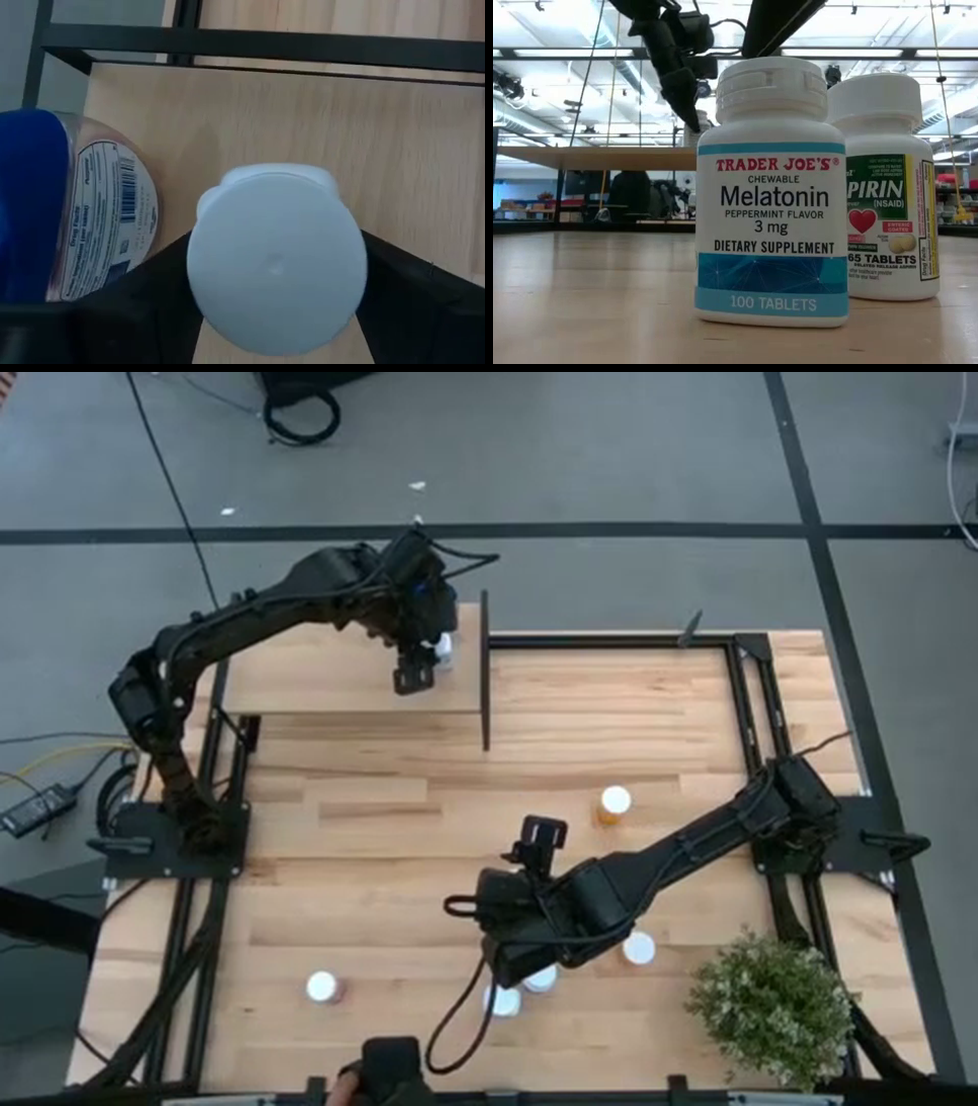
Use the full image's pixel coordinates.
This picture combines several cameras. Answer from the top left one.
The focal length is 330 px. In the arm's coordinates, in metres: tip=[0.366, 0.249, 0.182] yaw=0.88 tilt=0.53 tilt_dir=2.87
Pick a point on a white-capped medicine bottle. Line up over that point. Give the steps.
White-capped medicine bottle: pixel (275, 243)
Spot straight below the gripper: (283, 241)
Gap right in the image ≈ 0.004 m
Gap up in the image ≈ 0.001 m
Image right, in the arm's axes = (cos(yaw), sin(yaw)) = (cos(0.88), sin(0.88)) = (0.637, 0.771)
Image up, in the arm's axes = (-sin(yaw), cos(yaw)) = (-0.771, 0.637)
Move = gap right * image right + gap up * image up = 0.004 * (0.637, 0.771) + 0.001 * (-0.771, 0.637) = (0.002, 0.004) m
Target = tip + move = (0.366, 0.249) + (0.002, 0.004) = (0.368, 0.253) m
Length of the move = sqrt(0.002^2 + 0.004^2) = 0.004 m
Lined up before moving (within 0.02 m)? 0.004 < 0.02, so yes
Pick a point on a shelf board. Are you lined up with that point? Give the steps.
Shelf board: pixel (332, 120)
Spot straight below the gripper: (283, 241)
Gap right in the image ≈ 0.018 m
Gap up in the image ≈ 0.052 m
Image right, in the arm's axes = (cos(yaw), sin(yaw)) = (cos(0.88), sin(0.88)) = (0.637, 0.771)
Image up, in the arm's axes = (-sin(yaw), cos(yaw)) = (-0.771, 0.637)
Move = gap right * image right + gap up * image up = 0.018 * (0.637, 0.771) + 0.052 * (-0.771, 0.637) = (-0.029, 0.047) m
Target = tip + move = (0.366, 0.249) + (-0.029, 0.047) = (0.337, 0.296) m
Length of the move = sqrt((-0.029)^2 + 0.047^2) = 0.055 m
Lined up (within 0.02 m)? 0.055 >= 0.02, so no
